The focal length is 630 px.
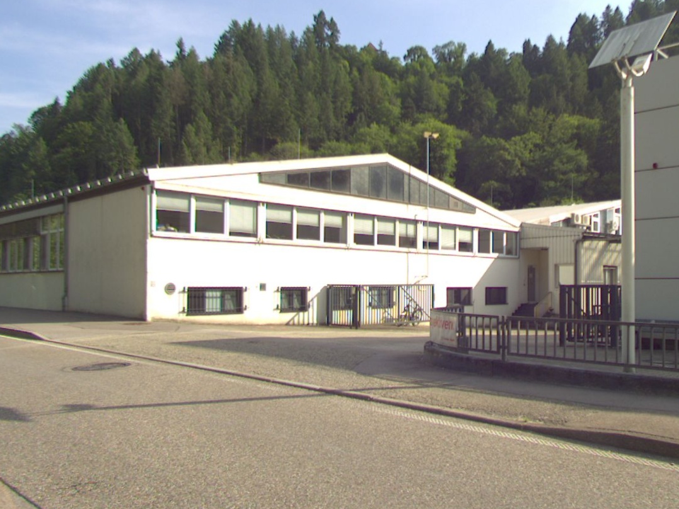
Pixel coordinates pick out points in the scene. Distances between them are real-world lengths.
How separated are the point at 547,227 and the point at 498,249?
2.96 metres

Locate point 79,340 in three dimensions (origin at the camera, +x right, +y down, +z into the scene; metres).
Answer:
(-5.84, 1.92, 15.38)

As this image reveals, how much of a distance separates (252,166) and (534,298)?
61.2 feet

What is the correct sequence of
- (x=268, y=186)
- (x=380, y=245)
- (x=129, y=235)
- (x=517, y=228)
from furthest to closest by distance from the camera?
(x=517, y=228) > (x=380, y=245) > (x=268, y=186) > (x=129, y=235)

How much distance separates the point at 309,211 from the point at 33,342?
10555mm

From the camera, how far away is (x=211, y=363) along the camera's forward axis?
10.5 m

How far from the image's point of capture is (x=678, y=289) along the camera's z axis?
45.9ft

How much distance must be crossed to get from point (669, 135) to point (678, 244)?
260cm

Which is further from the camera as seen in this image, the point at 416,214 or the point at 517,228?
the point at 517,228

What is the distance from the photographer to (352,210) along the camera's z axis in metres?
24.7

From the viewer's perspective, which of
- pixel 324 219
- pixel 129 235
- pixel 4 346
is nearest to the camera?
pixel 4 346

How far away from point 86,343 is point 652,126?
14010 millimetres

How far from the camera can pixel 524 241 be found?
1269 inches

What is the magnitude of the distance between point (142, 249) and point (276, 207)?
191 inches

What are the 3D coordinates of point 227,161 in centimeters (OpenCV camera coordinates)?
(-360, -298, 2167)

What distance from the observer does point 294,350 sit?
12.3 m

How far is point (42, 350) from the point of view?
45.0 feet

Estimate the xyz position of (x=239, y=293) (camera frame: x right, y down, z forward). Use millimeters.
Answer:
(-3225, 1268, 21713)

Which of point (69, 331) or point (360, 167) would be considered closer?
point (69, 331)

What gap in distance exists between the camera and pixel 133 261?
20.3m

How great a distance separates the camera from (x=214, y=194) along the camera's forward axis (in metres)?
21.0

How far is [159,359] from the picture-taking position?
11.4 meters

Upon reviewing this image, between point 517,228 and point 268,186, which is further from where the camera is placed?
point 517,228
